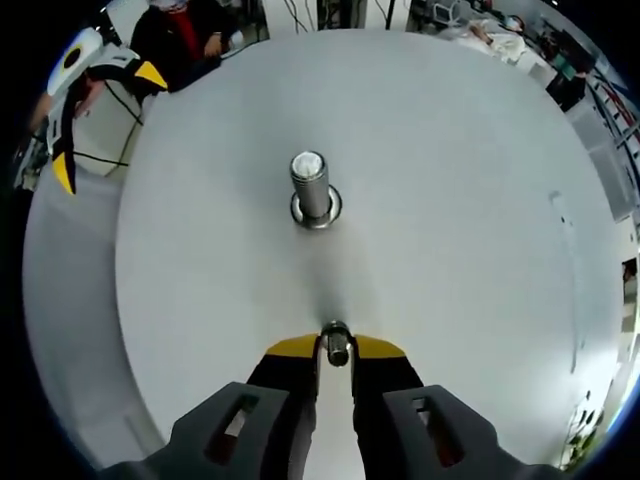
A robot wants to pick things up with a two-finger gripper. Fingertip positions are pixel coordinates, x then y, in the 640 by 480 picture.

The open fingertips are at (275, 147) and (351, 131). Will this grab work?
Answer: No

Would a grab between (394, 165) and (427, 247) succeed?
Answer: No

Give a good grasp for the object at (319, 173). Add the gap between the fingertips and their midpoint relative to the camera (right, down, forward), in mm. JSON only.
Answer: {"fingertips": [[280, 197], [346, 186]], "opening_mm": 41, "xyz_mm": [-9, -32, 127]}

